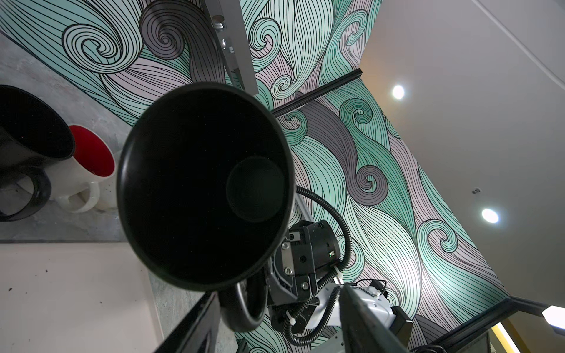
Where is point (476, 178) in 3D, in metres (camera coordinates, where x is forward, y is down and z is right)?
(1.730, -0.028, 1.733)

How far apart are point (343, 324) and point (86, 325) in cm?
35.9

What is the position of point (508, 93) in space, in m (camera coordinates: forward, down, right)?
(1.391, -0.582, 1.609)

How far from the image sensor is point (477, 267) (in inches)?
29.18

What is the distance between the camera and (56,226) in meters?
0.287

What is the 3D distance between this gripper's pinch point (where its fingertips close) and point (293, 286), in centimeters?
10.2

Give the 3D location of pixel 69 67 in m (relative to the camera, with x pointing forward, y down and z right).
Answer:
(0.451, -0.244, -0.476)

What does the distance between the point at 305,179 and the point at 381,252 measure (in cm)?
39.5

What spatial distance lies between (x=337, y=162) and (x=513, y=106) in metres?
1.566

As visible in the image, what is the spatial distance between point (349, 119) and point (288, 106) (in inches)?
11.41

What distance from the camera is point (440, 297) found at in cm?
72.2

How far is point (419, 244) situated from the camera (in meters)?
0.773

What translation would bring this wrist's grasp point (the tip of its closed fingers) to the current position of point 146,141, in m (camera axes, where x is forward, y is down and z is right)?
(0.009, -0.070, -0.068)

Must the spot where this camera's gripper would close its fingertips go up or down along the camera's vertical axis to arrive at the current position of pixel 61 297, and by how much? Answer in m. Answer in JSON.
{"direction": "down", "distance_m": 0.087}

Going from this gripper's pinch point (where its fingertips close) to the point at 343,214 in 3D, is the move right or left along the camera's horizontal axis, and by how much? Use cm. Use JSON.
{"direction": "right", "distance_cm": 26.2}

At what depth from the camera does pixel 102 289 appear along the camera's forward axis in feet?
1.007

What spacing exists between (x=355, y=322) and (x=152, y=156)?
12.1 cm

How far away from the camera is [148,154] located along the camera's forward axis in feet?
0.349

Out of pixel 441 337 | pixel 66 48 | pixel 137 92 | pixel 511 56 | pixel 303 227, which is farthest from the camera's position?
pixel 511 56

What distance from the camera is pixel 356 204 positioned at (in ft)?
2.676

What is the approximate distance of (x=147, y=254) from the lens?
88 mm

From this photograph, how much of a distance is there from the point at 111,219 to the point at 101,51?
0.369 meters

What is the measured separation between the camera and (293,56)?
0.710 metres

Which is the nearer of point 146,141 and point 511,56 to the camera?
point 146,141

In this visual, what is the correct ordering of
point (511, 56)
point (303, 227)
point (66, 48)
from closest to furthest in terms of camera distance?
1. point (303, 227)
2. point (66, 48)
3. point (511, 56)

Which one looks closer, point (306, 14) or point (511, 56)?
point (306, 14)

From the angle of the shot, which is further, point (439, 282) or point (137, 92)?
point (439, 282)
